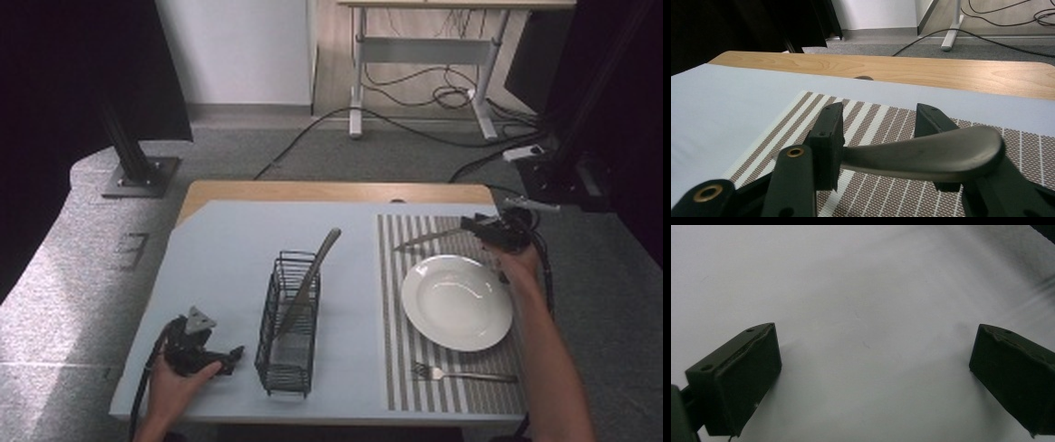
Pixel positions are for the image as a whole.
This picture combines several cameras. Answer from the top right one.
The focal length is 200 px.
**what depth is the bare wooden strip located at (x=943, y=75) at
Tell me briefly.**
I'd say 285 millimeters.

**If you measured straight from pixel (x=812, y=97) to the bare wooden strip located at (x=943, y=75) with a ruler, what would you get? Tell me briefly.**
Just about 194 millimeters.

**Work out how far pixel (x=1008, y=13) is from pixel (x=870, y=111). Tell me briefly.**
Straight line: 1867 millimeters.

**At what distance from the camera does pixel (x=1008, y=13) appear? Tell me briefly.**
1528 millimeters, roughly.

